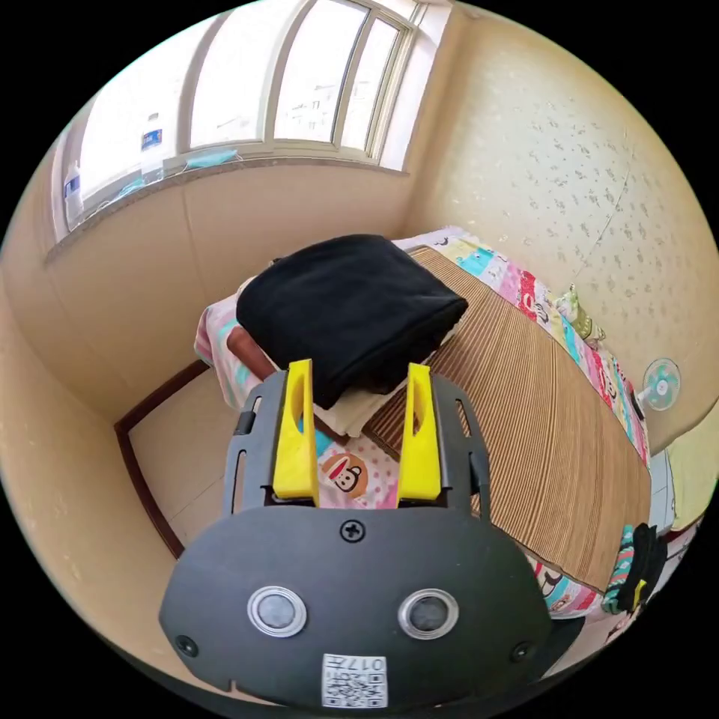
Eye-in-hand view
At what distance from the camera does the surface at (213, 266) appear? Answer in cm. 91.8
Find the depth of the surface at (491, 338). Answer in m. 0.749
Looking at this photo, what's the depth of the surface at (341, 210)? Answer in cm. 130.2
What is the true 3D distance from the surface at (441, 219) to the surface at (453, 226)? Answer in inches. 7.6
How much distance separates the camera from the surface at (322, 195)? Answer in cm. 110.4
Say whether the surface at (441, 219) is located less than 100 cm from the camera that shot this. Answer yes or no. No.
